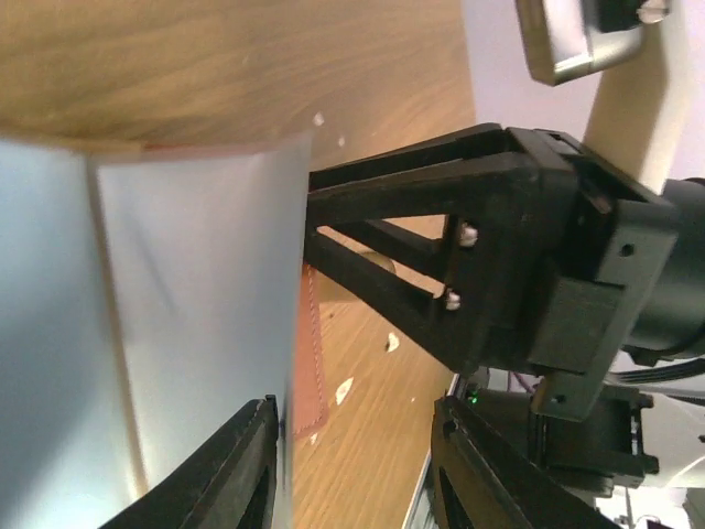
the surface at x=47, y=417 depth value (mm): 104
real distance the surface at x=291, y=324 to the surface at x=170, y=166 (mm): 58
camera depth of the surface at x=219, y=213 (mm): 129
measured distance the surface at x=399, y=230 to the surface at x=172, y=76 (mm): 99
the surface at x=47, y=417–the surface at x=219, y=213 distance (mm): 68
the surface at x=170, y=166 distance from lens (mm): 117
